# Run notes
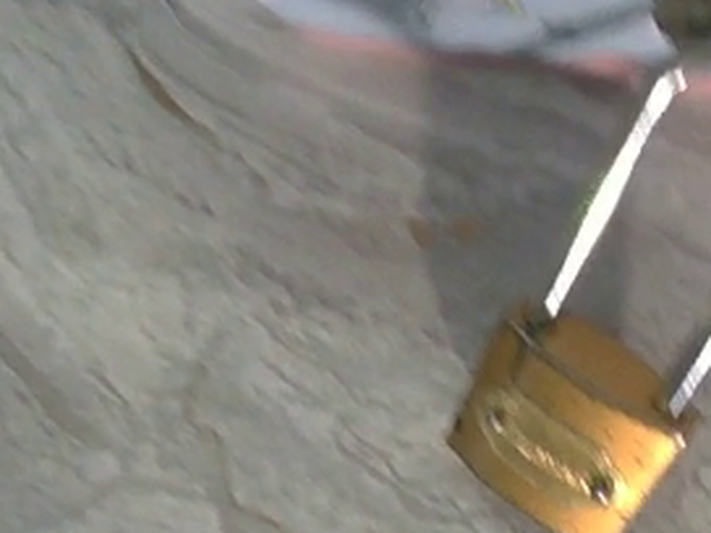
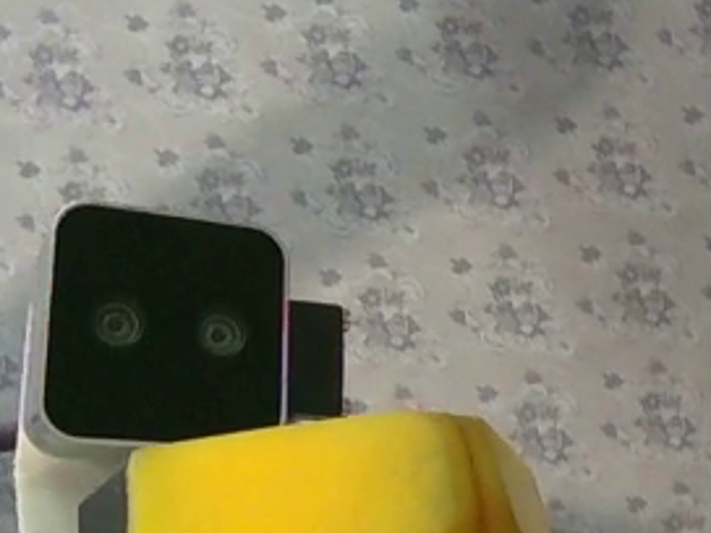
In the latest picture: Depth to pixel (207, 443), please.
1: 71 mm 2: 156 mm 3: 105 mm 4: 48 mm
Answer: 3
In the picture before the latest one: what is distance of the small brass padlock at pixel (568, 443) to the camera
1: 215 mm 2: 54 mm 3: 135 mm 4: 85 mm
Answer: 3
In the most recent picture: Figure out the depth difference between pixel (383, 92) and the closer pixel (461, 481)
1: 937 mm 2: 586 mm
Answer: 2
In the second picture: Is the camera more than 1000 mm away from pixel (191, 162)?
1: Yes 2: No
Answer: 2
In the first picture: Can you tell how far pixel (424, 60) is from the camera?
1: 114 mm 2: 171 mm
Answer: 2
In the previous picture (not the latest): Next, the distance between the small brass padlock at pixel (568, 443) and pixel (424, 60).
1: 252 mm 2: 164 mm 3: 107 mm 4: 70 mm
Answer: 4
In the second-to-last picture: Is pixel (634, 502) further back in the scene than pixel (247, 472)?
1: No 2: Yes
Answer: 1
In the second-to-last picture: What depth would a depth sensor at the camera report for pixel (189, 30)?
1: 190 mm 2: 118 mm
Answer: 1
